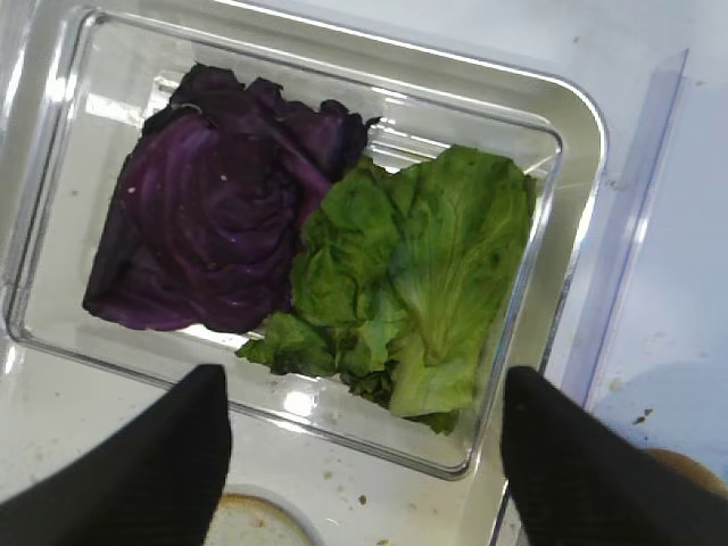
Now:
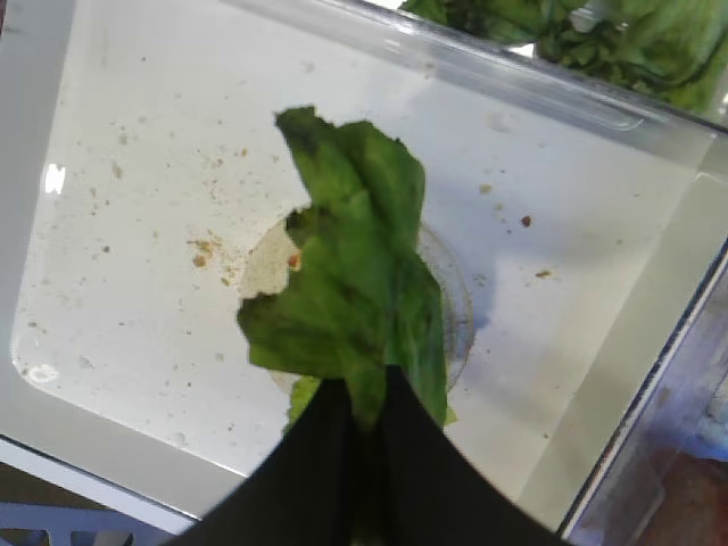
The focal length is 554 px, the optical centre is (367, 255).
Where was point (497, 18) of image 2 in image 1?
[307, 363]
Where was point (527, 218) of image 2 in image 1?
[363, 497]
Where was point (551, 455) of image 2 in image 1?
out of view
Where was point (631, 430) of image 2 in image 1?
out of view
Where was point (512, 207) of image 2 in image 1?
[350, 489]
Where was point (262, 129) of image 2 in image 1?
hidden
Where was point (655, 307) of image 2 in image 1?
out of view
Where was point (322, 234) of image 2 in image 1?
moved
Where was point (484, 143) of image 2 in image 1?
[320, 441]
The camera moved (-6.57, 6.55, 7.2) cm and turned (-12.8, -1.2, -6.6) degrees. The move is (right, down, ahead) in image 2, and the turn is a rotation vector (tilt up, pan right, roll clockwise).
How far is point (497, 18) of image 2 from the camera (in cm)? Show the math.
Same point in image 1: (307, 363)
Lens distortion: small
Corrected for the turn = (307, 363) rotated by (12.8, 1.2, 6.6) degrees = (315, 231)
Disparity in y = 231 - 18 = 213 px
Pixels from centre = 231 - 255 = -24 px
Depth = (focal length * move down - pixels from centre * move ahead) / disparity = (554 * 6.55 - (-24) * 7.2) / 213 = (3628.7 - (-172.8)) / 213 = 3801.5 / 213 = 17.8 cm
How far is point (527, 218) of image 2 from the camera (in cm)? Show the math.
Same point in image 1: (363, 497)
Lens distortion: small
Corrected for the turn = (363, 497) rotated by (12.8, 1.2, 6.6) degrees = (355, 360)
Disparity in x = 355 - 527 = -172 px
Pixels from centre = 355 - 367 = -12 px
Depth = (focal length * move right - pixels from centre * move ahead) / disparity = (554 * (-6.57) - (-12) * 7.2) / (-172) = (-3639.78 - (-86.4)) / (-172) = -3553.38 / (-172) = 20.7 cm
